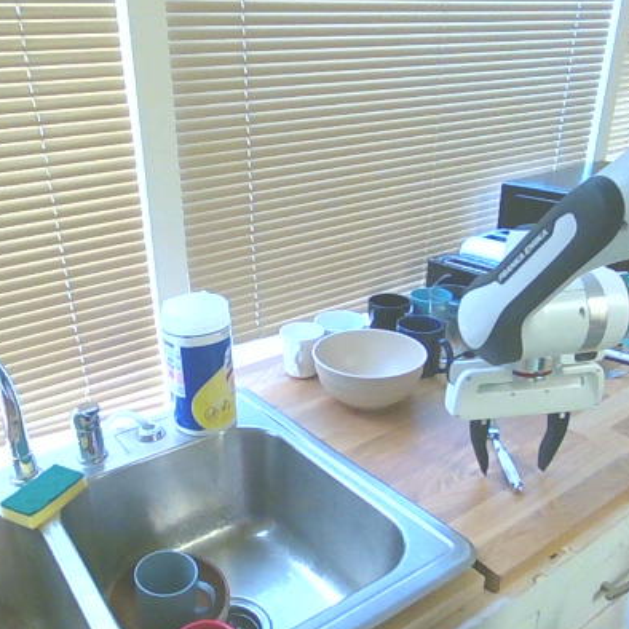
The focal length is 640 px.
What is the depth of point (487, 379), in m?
0.812
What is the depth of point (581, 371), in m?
0.803
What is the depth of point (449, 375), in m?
0.825
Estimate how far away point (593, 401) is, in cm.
82.8
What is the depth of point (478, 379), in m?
0.811
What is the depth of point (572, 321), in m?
0.655
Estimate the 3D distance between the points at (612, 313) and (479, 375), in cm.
18.6
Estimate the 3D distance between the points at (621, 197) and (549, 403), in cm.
38.9
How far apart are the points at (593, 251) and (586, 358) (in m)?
0.304
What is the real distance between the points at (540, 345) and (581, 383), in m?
0.210
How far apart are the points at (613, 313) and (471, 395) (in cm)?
20.9
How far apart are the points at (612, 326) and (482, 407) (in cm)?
20.8
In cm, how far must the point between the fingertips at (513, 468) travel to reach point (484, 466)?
4.9
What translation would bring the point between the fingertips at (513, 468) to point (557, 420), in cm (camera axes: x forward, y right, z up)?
-4.1, 4.1, 7.2
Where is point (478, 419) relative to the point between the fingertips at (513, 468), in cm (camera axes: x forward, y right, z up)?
-4.5, -6.7, 7.5
